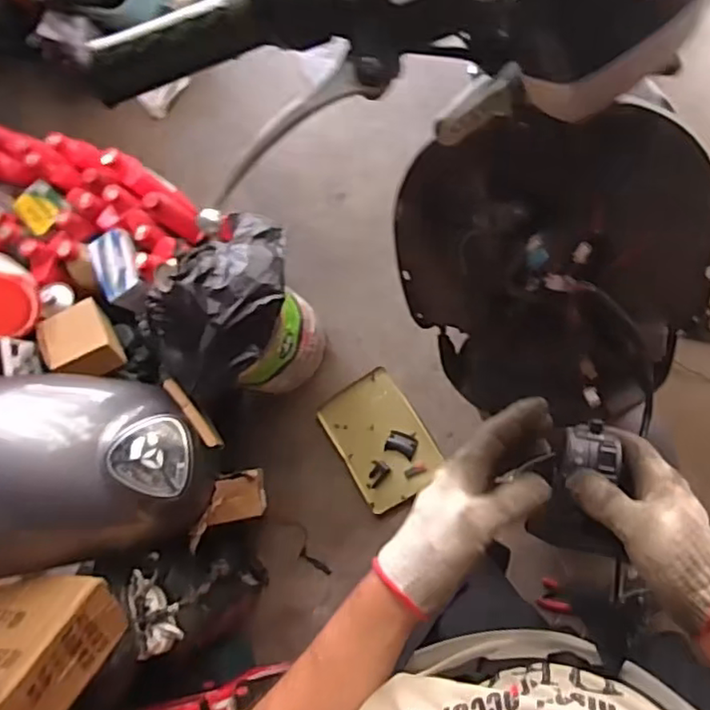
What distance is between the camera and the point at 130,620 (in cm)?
128.6

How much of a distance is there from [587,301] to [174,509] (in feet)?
3.473

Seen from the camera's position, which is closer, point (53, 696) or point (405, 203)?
point (405, 203)

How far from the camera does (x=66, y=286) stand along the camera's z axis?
5.605 feet

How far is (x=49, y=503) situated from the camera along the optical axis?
132.5 cm

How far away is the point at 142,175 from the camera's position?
1718mm

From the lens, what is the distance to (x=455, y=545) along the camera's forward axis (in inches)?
16.15

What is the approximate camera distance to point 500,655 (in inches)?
17.36

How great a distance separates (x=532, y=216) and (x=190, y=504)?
107.5 centimetres

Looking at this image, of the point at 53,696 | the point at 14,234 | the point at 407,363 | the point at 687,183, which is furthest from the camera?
the point at 14,234

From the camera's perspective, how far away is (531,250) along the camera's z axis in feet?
2.153

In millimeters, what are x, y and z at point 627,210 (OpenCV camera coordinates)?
(278, -145, 613)

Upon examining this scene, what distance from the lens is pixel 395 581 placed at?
0.420 metres

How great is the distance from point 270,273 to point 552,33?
2.994ft

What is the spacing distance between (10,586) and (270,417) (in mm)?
638

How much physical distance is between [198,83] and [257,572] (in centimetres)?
139.5

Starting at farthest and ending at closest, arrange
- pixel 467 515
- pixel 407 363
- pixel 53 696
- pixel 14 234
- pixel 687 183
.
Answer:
pixel 14 234 → pixel 407 363 → pixel 53 696 → pixel 687 183 → pixel 467 515

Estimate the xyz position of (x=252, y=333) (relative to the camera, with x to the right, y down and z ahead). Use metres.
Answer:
(-0.198, -0.036, 1.347)

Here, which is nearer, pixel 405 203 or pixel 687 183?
pixel 687 183

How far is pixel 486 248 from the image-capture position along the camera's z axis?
2.331 ft

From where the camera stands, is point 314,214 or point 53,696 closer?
point 53,696

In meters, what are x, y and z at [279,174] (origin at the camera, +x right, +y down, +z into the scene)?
(-0.173, -0.448, 1.694)

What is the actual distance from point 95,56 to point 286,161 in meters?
1.305
